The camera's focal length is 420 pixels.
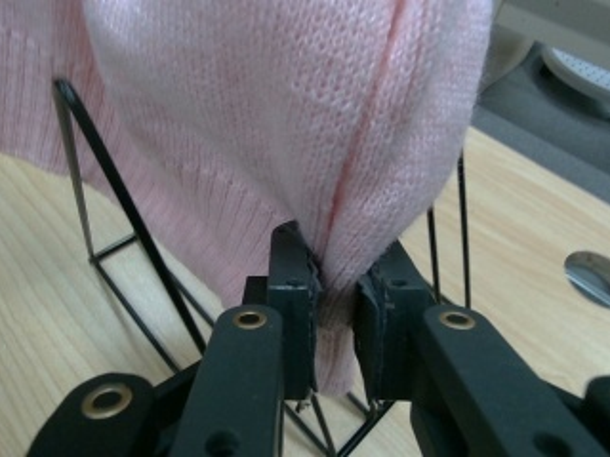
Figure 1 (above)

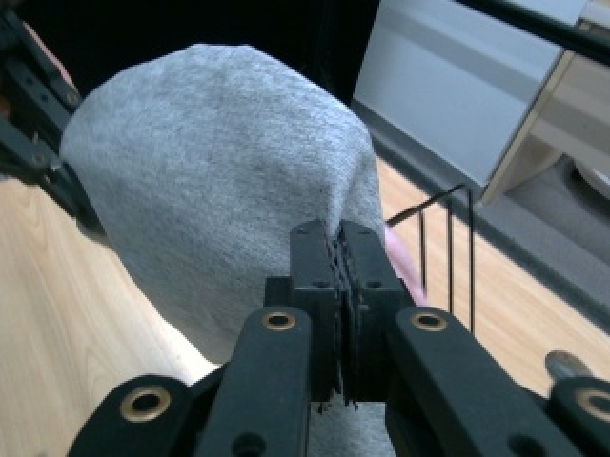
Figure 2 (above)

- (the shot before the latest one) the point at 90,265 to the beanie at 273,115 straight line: 230 millimeters
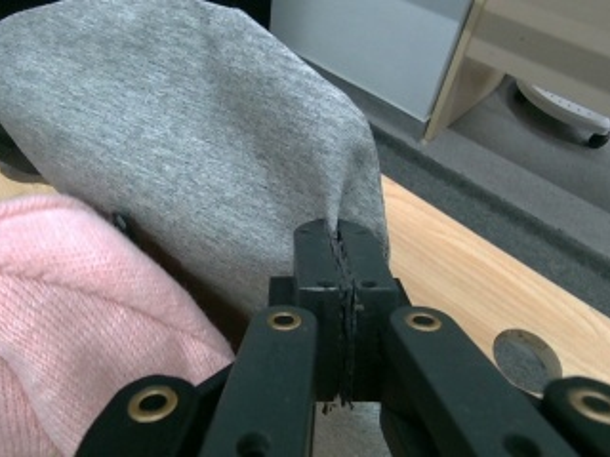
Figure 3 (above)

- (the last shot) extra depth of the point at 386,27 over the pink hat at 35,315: 1238 millimeters
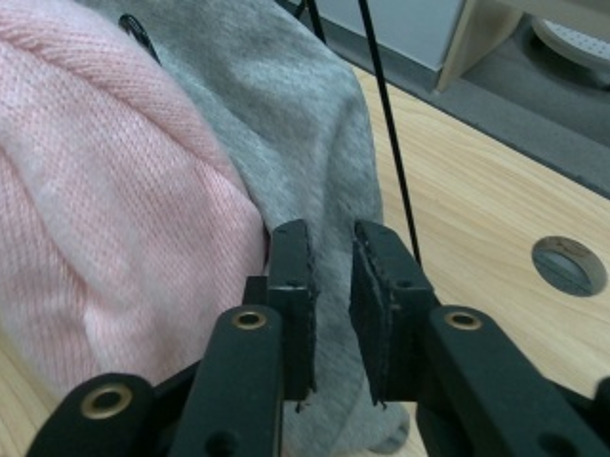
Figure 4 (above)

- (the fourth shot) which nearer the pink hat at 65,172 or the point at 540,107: The pink hat at 65,172
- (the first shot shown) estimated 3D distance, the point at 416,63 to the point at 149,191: 113 millimeters
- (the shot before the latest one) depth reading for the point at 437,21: 1221 millimeters
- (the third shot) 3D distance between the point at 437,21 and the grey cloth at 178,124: 1304 millimeters
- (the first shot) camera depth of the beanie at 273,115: 83 millimeters
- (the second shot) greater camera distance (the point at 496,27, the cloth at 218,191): The point at 496,27
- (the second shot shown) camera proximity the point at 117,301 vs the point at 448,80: The point at 117,301
